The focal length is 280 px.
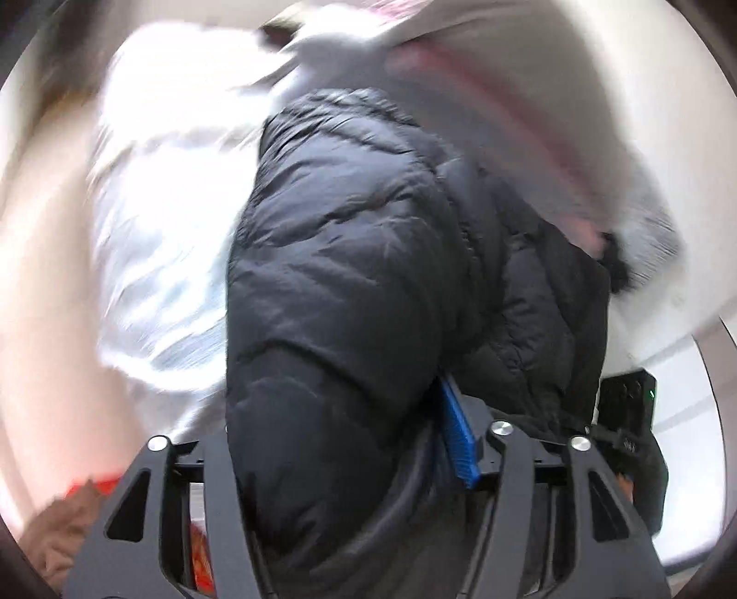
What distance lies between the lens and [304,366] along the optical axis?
0.087 m

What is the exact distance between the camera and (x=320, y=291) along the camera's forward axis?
0.318 ft

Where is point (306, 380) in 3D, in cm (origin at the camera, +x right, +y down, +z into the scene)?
(-1.9, 2.5, 8.5)

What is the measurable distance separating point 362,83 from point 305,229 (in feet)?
1.157

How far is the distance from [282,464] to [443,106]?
451mm

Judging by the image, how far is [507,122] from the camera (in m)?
0.346

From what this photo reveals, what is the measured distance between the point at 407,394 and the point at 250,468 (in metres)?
0.061

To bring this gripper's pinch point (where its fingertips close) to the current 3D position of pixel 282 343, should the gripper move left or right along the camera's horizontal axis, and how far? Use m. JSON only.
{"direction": "left", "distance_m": 0.027}

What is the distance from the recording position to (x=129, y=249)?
0.173 metres

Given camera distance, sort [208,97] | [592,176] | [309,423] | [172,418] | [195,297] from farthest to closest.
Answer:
[592,176] → [208,97] → [195,297] → [172,418] → [309,423]

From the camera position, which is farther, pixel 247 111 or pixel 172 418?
pixel 247 111

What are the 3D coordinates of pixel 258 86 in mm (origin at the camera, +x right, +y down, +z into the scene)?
(-184, -370, 359)

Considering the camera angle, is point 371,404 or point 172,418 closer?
point 371,404

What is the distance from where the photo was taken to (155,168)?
0.214 m

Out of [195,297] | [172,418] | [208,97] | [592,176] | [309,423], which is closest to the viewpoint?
[309,423]

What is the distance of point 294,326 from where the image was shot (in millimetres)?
92

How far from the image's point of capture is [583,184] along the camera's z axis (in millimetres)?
452

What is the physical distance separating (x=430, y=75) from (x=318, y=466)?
17.27 inches

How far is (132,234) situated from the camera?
0.588 feet

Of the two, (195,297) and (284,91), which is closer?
(195,297)

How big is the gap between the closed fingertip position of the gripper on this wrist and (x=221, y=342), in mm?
111

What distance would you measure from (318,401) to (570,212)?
739 mm

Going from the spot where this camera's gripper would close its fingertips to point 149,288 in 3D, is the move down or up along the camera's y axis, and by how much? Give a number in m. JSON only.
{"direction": "up", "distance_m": 0.045}

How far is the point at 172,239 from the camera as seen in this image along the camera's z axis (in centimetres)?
20.0

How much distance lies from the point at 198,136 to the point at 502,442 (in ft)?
1.318

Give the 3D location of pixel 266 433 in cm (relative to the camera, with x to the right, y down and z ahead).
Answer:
(-3.0, 3.9, 7.5)

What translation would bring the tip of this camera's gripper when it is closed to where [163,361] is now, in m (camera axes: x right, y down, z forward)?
(-0.136, 0.006, 0.023)
